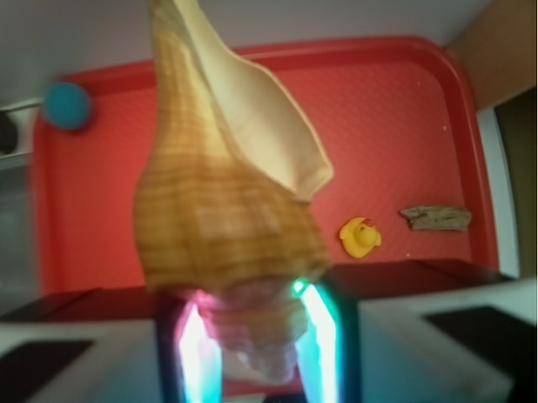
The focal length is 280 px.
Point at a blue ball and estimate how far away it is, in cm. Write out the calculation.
Pixel: (68, 104)
Edges: (44, 106), (91, 106)
Apparent size = 91 − 44 = 47 px
True size ≈ 3.8 cm
Depth = focal length × true size / apparent size = 280 × 3.8 / 47 = 22.6 cm
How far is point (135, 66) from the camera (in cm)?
24.0
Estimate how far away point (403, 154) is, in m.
0.25
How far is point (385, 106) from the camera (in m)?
0.25
